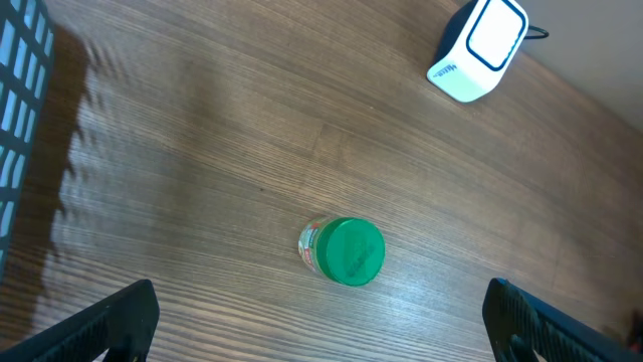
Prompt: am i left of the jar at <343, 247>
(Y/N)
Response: Y.

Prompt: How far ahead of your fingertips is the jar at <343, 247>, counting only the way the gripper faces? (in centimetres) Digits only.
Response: 18.0

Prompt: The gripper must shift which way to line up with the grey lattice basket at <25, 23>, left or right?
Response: left

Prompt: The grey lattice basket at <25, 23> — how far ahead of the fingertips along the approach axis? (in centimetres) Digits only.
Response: 17.4

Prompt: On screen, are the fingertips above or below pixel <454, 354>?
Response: Above.

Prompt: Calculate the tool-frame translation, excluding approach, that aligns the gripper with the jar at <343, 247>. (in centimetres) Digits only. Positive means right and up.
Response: 2.0, -12.0

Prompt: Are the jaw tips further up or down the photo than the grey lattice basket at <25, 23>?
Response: Down.

